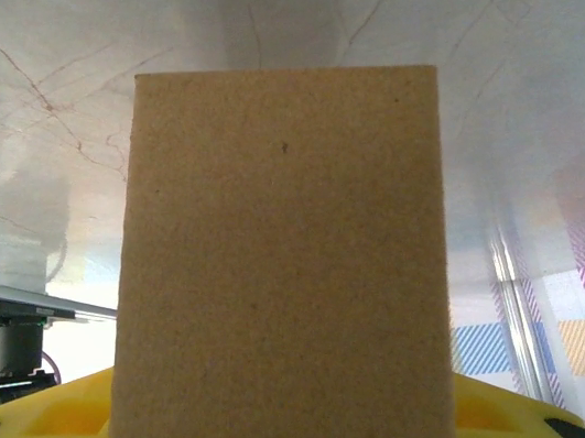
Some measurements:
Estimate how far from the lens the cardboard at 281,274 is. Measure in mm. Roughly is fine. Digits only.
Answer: 59
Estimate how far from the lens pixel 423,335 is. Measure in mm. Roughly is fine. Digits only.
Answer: 57
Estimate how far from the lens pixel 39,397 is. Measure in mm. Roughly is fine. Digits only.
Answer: 67
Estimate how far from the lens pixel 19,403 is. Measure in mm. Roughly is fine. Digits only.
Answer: 66
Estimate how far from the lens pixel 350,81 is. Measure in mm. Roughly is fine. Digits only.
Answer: 63
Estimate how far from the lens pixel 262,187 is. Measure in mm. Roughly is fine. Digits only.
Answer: 60
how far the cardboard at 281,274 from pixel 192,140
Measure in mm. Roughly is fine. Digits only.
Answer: 23
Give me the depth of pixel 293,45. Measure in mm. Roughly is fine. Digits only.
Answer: 90
